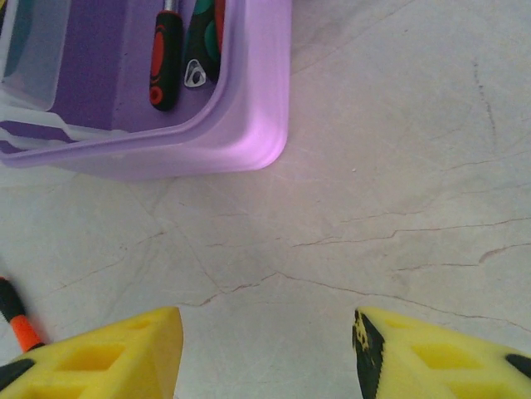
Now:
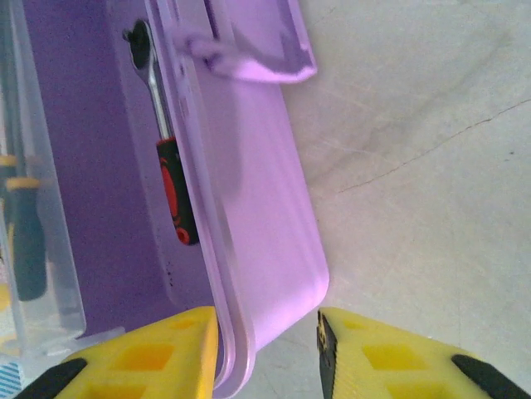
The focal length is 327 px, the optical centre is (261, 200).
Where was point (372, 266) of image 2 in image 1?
[311, 125]
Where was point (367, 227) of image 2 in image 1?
[308, 97]
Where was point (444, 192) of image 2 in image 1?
[365, 61]
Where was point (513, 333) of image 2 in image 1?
[411, 147]
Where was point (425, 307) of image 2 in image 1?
[351, 146]
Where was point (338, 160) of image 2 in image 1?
[290, 53]
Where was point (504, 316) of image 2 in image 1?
[405, 136]
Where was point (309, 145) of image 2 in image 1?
hidden
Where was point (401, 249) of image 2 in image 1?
[334, 107]
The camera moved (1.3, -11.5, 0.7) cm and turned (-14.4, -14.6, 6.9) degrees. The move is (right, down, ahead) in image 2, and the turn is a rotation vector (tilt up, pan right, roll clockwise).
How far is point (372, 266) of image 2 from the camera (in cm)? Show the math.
In image 1: (311, 125)
Lens distortion: small
With the camera's turn undone = (311, 125) rotated by (14.4, 14.6, -6.9) degrees = (395, 8)
Parallax in y = 8 - 266 = -258 px
Pixels from centre = 8 - 200 = -192 px
Depth = (focal length * move down - pixels from centre * move ahead) / parallax = (327 * (-11.5) - (-192) * 0.7) / (-258) = (-3760.5 - (-134.4)) / (-258) = -3626.1 / (-258) = 14.1 cm
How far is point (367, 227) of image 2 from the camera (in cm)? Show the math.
In image 1: (308, 97)
Lens distortion: small
With the camera's turn undone = (308, 97) rotated by (14.4, 14.6, -6.9) degrees = (390, -28)
Parallax in y = -28 - 227 = -255 px
Pixels from centre = -28 - 200 = -228 px
Depth = (focal length * move down - pixels from centre * move ahead) / parallax = (327 * (-11.5) - (-228) * 0.7) / (-255) = (-3760.5 - (-159.6)) / (-255) = -3600.9 / (-255) = 14.1 cm
